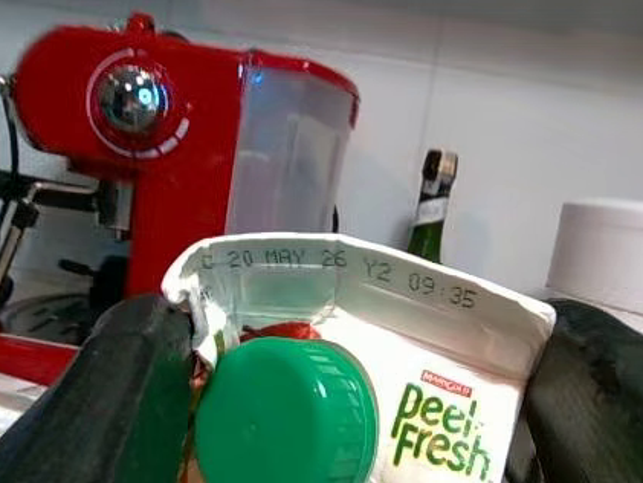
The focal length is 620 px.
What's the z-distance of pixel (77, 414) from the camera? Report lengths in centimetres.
6.2 centimetres from the camera.
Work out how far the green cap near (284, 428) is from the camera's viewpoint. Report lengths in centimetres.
Depth: 8.2 centimetres.
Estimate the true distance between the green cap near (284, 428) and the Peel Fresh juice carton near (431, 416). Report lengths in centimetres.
Looks like 2.4 centimetres.
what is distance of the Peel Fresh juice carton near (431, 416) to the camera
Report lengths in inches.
3.6 inches, roughly.
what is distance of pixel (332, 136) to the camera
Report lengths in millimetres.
474 millimetres or so.
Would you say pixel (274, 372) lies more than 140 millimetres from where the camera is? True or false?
False.
